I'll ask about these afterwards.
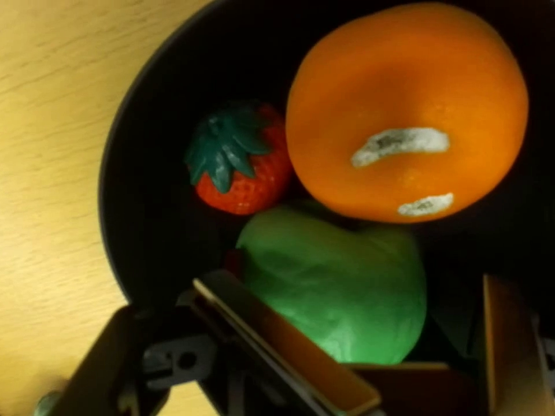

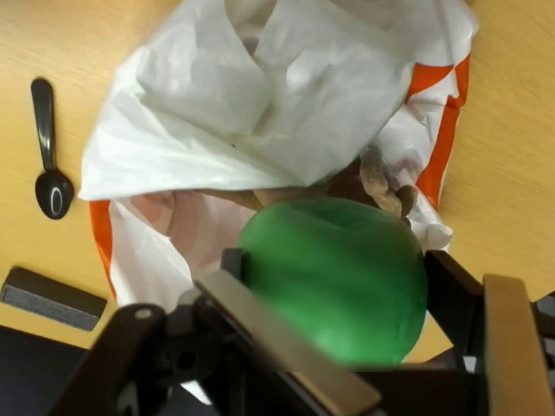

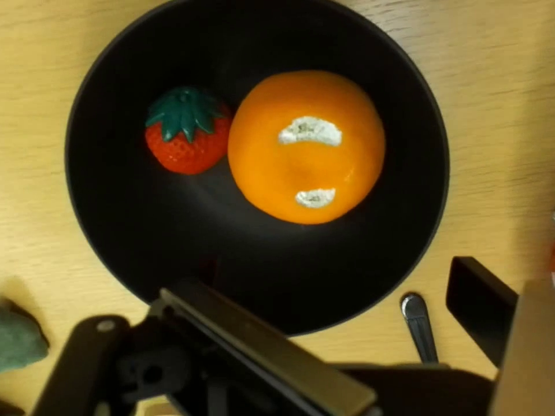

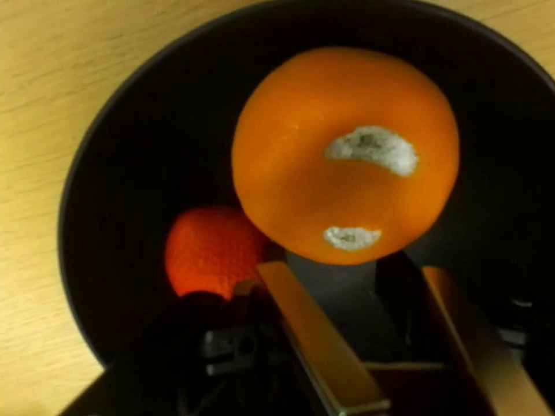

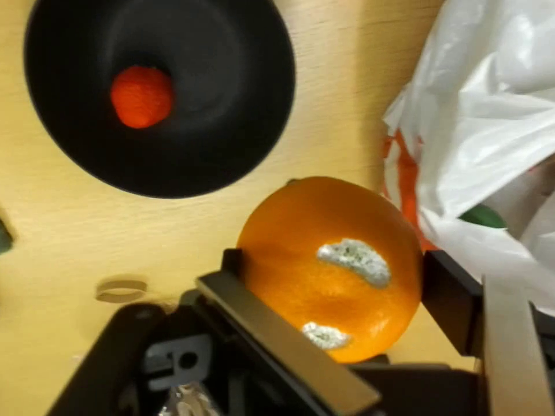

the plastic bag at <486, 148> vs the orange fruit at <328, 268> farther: plastic bag
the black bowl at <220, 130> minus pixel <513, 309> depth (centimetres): 23.3
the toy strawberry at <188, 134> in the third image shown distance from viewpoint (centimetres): 20.7
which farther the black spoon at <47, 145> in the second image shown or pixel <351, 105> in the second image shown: black spoon at <47, 145> in the second image shown
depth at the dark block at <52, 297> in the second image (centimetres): 54.0
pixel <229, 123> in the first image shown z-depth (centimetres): 16.7
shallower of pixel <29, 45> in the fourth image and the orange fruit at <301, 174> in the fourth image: orange fruit at <301, 174> in the fourth image
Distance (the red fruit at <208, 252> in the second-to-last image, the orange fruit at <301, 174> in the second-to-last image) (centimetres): 5.8
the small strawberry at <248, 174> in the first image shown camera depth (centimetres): 16.6
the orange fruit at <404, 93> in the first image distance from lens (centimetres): 12.1
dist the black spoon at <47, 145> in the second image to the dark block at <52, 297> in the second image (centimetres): 25.3
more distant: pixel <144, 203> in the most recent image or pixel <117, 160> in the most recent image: pixel <144, 203> in the most recent image
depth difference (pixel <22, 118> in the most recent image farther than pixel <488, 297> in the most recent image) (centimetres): 21.8
